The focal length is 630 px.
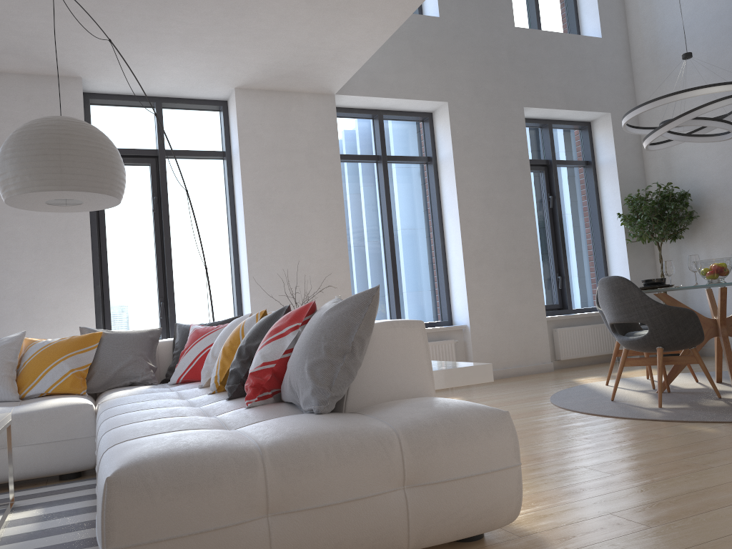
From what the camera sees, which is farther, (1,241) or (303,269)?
(303,269)

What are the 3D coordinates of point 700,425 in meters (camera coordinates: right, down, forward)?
(1.84, 0.83, 3.49)

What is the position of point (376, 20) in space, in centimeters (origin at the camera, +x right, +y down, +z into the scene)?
(8, -193, 483)

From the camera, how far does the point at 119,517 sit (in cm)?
155

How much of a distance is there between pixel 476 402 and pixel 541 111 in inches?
154

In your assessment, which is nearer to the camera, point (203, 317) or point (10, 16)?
point (10, 16)

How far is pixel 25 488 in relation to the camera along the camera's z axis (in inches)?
133

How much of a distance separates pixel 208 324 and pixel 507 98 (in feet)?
14.6

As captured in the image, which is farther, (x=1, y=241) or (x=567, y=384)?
(x=567, y=384)

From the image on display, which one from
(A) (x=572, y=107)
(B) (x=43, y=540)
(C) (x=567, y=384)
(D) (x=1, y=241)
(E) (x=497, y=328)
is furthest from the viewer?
(A) (x=572, y=107)

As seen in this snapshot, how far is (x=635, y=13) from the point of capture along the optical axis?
7873mm

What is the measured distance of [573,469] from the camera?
9.21ft

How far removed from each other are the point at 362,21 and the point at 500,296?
3305 millimetres

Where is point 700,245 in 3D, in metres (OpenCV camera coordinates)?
(3.80, -0.33, 7.20)

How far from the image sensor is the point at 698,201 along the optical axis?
7.21 metres

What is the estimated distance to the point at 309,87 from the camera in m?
6.07

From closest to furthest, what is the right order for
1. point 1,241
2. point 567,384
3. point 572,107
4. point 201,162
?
point 1,241 → point 567,384 → point 201,162 → point 572,107

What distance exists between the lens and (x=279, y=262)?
5.91 metres

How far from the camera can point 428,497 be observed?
6.17 ft

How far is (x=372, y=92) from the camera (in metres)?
6.48

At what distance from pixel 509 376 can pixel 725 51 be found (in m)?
4.19

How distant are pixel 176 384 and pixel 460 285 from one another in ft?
11.5

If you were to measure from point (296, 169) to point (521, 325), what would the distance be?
295 cm
